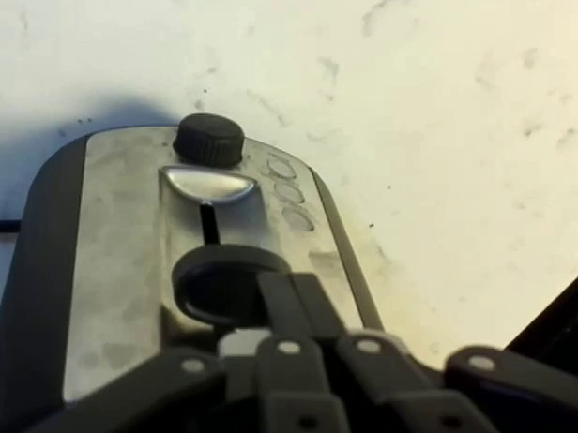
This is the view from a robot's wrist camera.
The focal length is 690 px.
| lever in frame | 1 |
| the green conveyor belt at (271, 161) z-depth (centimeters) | not in view |
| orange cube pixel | not in view |
